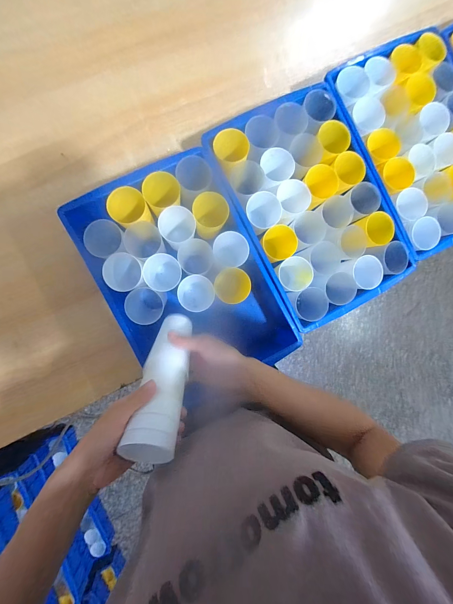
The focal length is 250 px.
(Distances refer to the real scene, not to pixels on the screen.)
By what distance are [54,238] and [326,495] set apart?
0.611 metres

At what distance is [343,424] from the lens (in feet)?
1.156

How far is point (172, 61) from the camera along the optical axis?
553mm

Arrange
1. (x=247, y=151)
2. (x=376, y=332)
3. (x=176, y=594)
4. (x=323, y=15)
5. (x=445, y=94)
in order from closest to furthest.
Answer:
(x=176, y=594) < (x=247, y=151) < (x=445, y=94) < (x=323, y=15) < (x=376, y=332)

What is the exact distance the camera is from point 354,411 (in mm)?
355

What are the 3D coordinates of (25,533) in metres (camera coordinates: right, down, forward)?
(-0.201, 0.232, 0.252)

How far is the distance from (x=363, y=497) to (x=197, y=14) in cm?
89.3

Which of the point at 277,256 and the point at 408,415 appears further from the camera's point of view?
the point at 408,415

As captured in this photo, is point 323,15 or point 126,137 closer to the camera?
point 126,137

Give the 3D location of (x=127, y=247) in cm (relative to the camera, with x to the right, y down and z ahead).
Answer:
(-17.2, -9.4, 43.7)

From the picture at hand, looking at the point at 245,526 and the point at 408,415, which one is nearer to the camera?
the point at 245,526

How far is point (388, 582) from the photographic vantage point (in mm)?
148

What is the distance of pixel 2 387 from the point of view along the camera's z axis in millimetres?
493

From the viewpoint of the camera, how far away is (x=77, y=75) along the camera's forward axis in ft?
1.802

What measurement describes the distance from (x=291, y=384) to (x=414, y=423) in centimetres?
155.0

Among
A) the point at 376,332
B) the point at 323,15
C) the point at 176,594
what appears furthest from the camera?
the point at 376,332

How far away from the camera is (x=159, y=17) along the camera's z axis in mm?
559

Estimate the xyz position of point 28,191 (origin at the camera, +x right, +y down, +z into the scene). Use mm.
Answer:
(-404, -225, 511)

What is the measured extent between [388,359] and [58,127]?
1670 millimetres

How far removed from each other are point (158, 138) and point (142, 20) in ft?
0.894

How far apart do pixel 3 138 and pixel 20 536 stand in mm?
680

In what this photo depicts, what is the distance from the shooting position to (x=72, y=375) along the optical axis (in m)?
0.504

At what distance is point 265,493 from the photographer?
0.658ft
